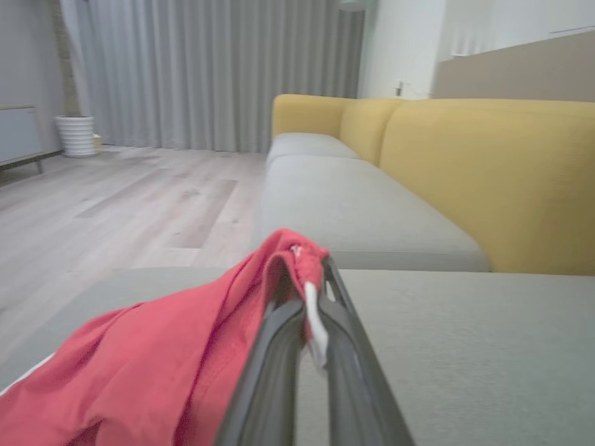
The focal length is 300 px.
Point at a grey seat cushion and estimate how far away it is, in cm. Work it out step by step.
Location: (331, 199)
Endpoints: (263, 194), (475, 242)
Size in pixels = √((475 − 263)² + (242 − 194)²) = 217 px
Actual size ≈ 62.9 cm
Distance = focal length × actual size / size in pixels = 300 × 62.9 / 217 = 87.0 cm
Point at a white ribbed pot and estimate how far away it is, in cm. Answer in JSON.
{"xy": [75, 127], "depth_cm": 275.9}
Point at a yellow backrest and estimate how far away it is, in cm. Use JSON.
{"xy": [544, 172], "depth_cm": 61.8}
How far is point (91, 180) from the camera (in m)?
2.183
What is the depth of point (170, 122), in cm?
352.6
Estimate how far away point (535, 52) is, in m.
1.020
